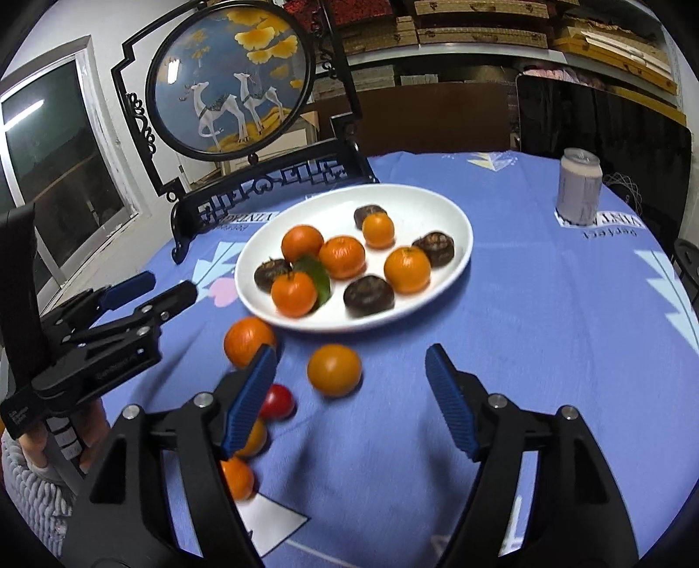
Planning a pinch grasp: is the orange fruit located at (x=406, y=267) narrower than the 3 inches finger gap? (yes/no)
=> Yes.
How far are the orange fruit located at (x=406, y=267) and the dark brown chestnut-like fruit located at (x=437, y=245) from each other (inches)? Just the number.
=> 1.8
